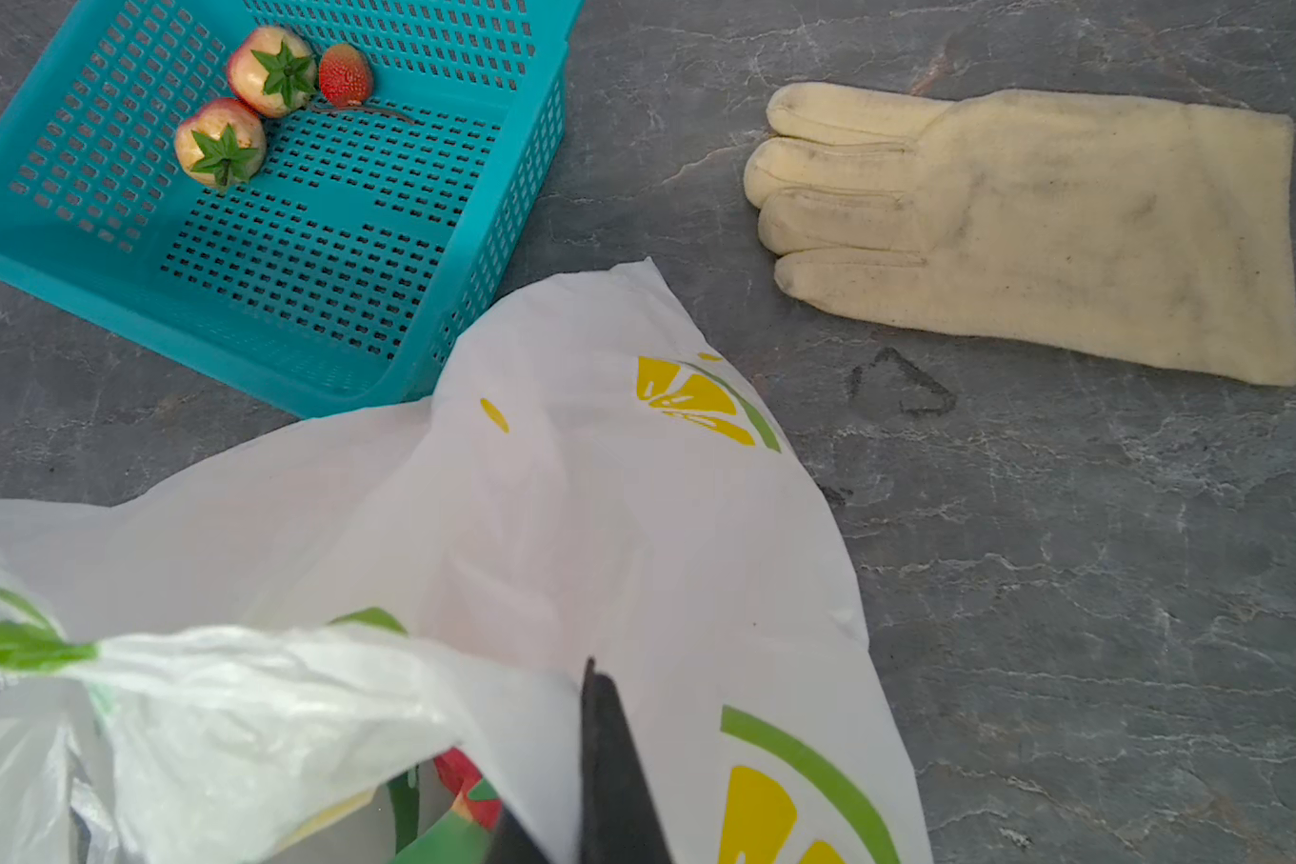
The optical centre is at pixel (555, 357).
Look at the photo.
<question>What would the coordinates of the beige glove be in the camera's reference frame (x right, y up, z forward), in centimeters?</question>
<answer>[23.4, 6.2, 32.5]</answer>
